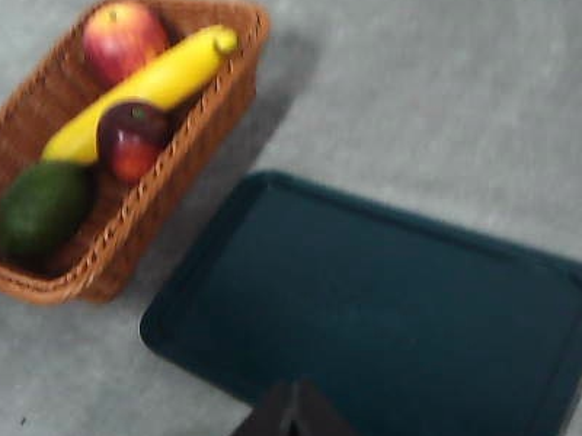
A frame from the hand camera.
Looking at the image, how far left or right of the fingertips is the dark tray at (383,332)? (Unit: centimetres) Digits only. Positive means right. 5.6
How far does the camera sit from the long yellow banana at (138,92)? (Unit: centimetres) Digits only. 50.9
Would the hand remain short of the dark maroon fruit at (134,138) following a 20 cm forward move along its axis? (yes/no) Yes.
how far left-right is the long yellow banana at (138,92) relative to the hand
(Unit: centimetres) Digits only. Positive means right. -11.8
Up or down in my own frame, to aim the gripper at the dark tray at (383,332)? down
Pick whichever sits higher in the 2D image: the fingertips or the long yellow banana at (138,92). The long yellow banana at (138,92).
